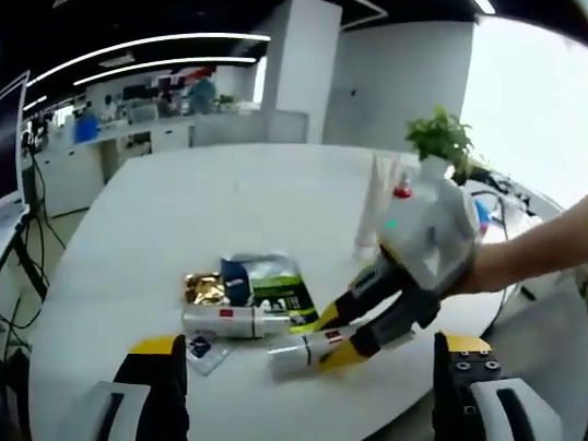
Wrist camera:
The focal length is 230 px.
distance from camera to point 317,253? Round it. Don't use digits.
Thirty-nine centimetres.
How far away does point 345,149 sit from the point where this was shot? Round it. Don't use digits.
One hundred twenty-six centimetres.
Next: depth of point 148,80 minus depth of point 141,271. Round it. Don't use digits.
Three hundred thirty centimetres.
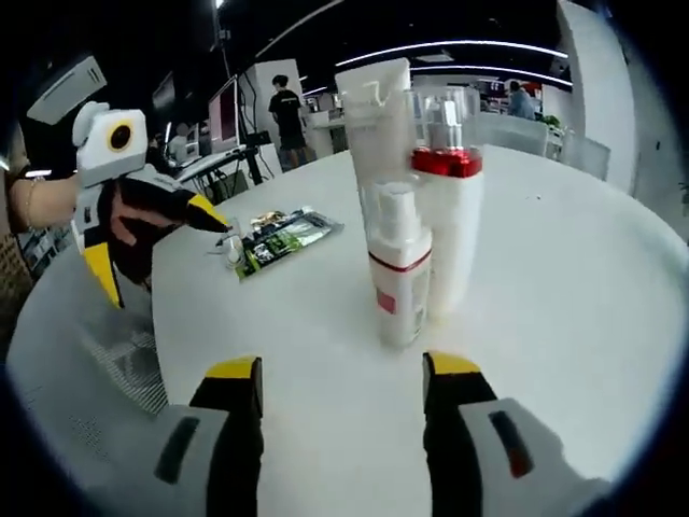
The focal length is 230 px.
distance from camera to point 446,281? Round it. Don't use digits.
Fourteen centimetres.
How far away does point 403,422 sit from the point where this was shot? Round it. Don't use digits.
Eleven centimetres.
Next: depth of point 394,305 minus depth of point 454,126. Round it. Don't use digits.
Three centimetres.
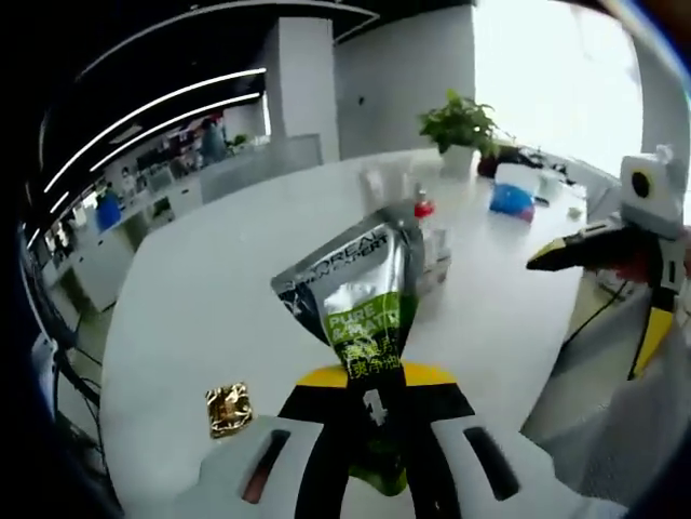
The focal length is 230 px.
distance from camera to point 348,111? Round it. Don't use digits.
Two hundred seventy-nine centimetres.
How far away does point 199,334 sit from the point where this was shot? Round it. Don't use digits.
Twenty-seven centimetres.
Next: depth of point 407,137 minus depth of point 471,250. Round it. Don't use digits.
Two hundred seven centimetres.
